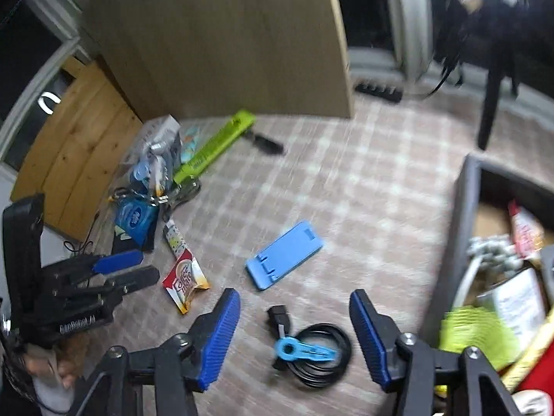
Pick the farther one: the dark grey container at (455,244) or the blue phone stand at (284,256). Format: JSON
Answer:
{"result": "blue phone stand"}
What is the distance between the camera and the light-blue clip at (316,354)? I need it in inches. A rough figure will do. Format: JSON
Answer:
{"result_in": 7}
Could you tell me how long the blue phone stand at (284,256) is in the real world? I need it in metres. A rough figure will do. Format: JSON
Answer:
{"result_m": 0.08}
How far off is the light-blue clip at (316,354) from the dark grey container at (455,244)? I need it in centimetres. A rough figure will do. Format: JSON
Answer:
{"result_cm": 14}
